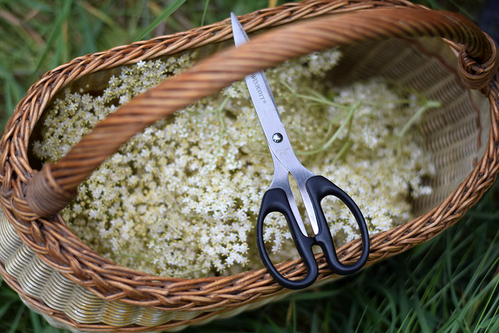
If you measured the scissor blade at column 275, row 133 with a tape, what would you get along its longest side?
179 mm
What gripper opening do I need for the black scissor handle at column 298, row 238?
38 mm
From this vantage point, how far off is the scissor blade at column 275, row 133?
378 mm
